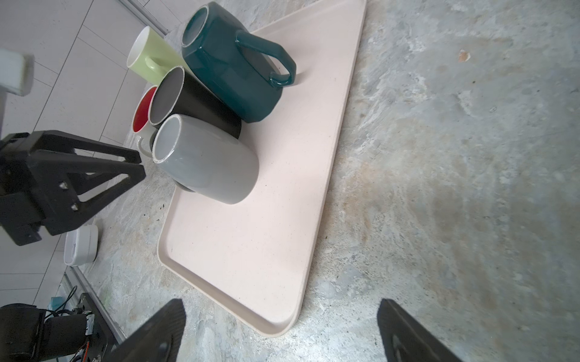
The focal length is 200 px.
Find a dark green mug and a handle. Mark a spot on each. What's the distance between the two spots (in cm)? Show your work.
Dark green mug: pixel (222, 52), depth ~ 22.3 cm
Handle: pixel (246, 40), depth ~ 22.2 cm
Gap in the image plane ~ 2.9 cm
Depth gap = 22.3 - 22.2 = 0.1 cm
Distance = sqrt(gap in the image plane**2 + depth gap**2) = sqrt(2.9**2 + 0.1**2) = 2.9 cm
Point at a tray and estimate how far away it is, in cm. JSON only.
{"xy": [240, 249], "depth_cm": 25.6}
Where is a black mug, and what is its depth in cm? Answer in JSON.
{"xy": [182, 97], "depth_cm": 24.7}
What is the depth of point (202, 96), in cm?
26.5
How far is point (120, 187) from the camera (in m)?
0.230
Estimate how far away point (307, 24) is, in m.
0.300
